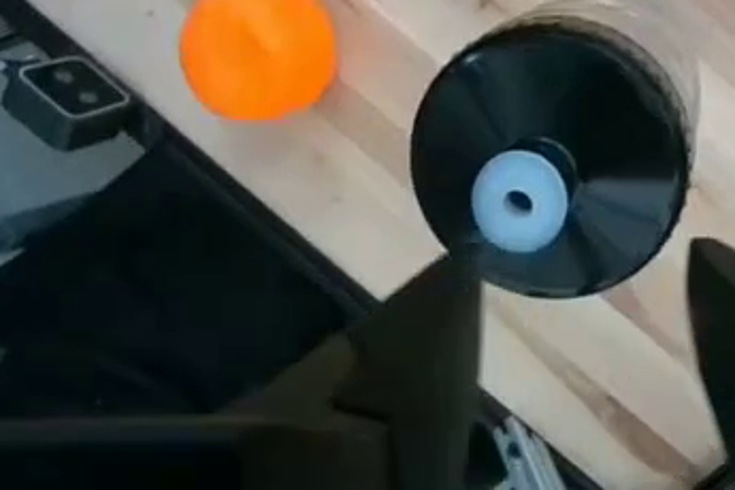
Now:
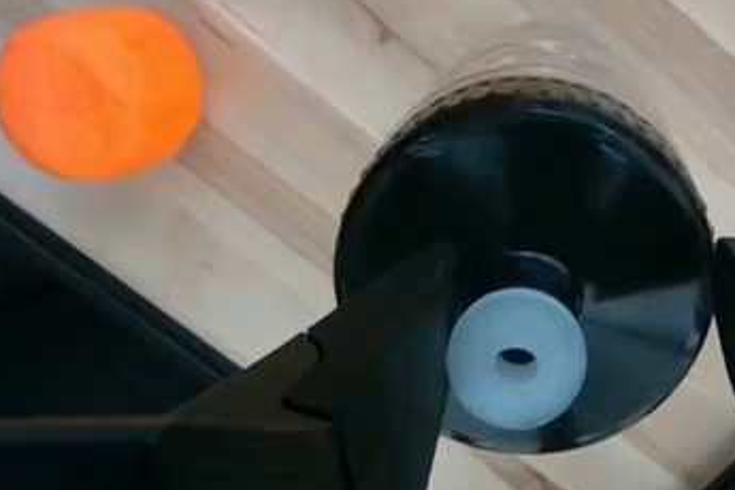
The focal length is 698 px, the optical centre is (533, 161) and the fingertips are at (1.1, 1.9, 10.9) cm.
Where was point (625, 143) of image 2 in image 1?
[616, 62]
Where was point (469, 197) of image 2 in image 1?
[502, 101]
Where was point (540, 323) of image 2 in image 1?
[538, 176]
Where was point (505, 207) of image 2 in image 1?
[528, 105]
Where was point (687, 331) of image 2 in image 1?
[660, 212]
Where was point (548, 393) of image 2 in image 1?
[538, 227]
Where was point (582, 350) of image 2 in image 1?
[565, 199]
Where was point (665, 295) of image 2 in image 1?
[645, 178]
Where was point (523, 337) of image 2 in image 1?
[524, 184]
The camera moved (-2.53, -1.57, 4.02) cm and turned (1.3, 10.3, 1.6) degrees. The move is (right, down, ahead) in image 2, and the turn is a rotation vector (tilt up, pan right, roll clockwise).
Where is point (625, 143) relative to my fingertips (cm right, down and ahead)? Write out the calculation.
Match in image 1: (616, 62)
Lens distortion: small
With the camera's turn undone = (616, 62) rotated by (-1.3, -10.3, -1.6) degrees = (487, 78)
Shift in x = 487 - 625 = -138 px
Pixels from centre = 487 - 533 = -46 px
Depth = (focal length * move right - pixels from centre * move ahead) / shift = (698 * (-2.53) - (-46) * 4.02) / (-138) = (-1765.94 - (-184.92)) / (-138) = -1581.02 / (-138) = 11.5 cm
Right of the camera = (x - centre x) * depth / focal length = (625 - 533) * 11.5 / 698 = 1.5 cm
Down from the camera = (y - centre y) * depth / focal length = (143 - 161) * 11.5 / 698 = -0.3 cm
From the fingertips = (right, down, depth) - fingertips = (1.5, -0.3, 11.5) - (1.1, 1.9, 10.9) = (0.4, -2.2, 0.6) cm
Between the fingers? no
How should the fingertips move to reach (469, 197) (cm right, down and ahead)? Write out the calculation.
Match in image 1: (502, 101)
Lens distortion: small
With the camera's turn undone = (502, 101) rotated by (-1.3, -10.3, -1.6) degrees = (373, 118)
Shift in x = 373 - 469 = -96 px
Pixels from centre = 373 - 533 = -160 px
Depth = (focal length * move right - pixels from centre * move ahead) / shift = (698 * (-2.53) - (-160) * 4.02) / (-96) = (-1765.94 - (-643.2)) / (-96) = -1122.74 / (-96) = 11.7 cm
Right of the camera = (x - centre x) * depth / focal length = (469 - 533) * 11.7 / 698 = -1.1 cm
Down from the camera = (y - centre y) * depth / focal length = (197 - 161) * 11.7 / 698 = 0.6 cm
From the fingertips = (right, down, depth) - fingertips = (-1.1, 0.6, 11.7) - (1.1, 1.9, 10.9) = (-2.2, -1.3, 0.8) cm
Between the fingers? maybe
